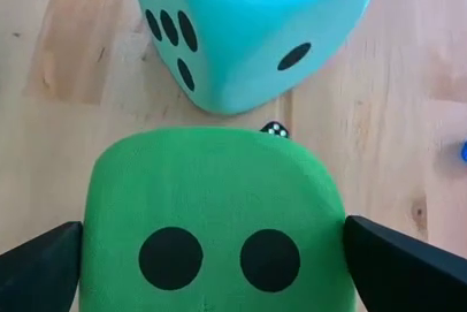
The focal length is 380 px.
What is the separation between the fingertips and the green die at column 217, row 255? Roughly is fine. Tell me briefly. 7 millimeters away.
